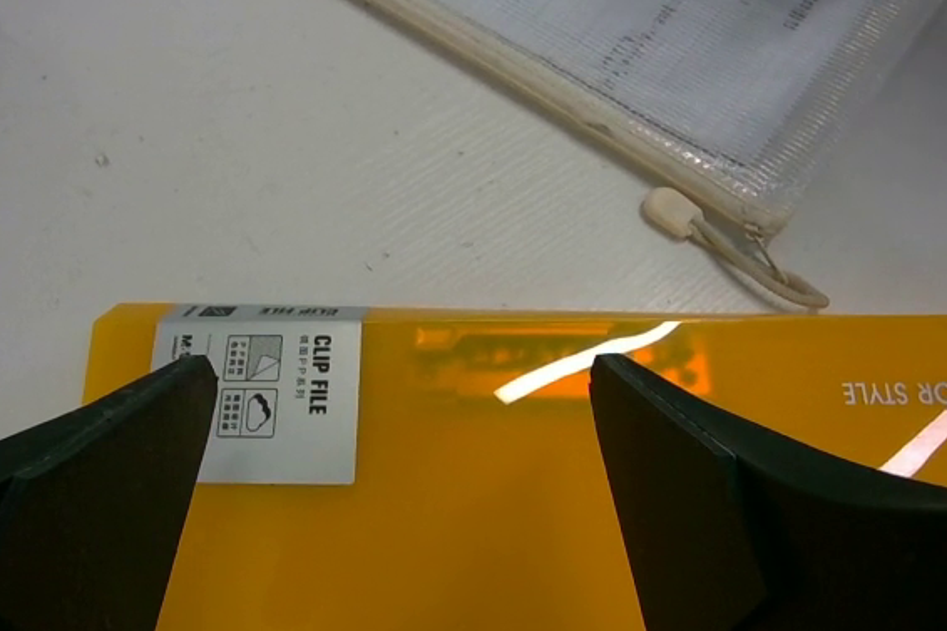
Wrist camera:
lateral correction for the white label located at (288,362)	left
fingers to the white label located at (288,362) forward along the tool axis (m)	0.036
